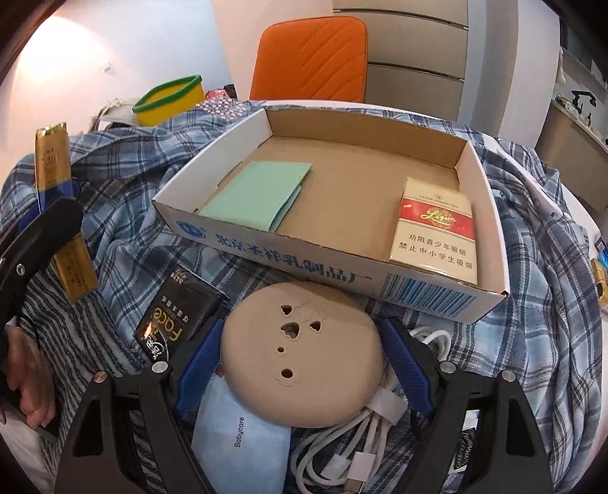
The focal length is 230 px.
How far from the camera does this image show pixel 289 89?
0.518 m

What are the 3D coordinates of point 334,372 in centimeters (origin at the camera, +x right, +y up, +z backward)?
(1.3, -5.0, -9.1)

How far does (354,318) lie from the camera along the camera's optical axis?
112mm

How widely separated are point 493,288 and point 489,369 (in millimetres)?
57

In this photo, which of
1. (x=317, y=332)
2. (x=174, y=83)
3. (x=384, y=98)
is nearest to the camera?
(x=317, y=332)

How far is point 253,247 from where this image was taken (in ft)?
0.446

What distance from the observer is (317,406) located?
3.19 inches

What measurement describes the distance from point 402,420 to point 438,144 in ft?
0.798

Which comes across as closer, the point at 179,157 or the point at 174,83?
the point at 179,157

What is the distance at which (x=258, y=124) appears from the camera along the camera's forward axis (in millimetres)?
241

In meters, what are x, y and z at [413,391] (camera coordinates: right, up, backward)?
(0.041, -0.050, -0.069)

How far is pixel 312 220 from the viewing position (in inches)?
6.96

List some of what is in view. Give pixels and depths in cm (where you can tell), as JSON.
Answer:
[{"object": "Babycare pouch", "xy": [239, 437], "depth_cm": 7.5}, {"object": "white cable", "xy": [361, 465]}]

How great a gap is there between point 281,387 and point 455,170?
0.257m

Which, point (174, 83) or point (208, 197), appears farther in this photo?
point (174, 83)

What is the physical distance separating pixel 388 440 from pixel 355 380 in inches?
1.90

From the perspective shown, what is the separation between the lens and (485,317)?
11.7 centimetres

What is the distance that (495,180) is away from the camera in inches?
7.02
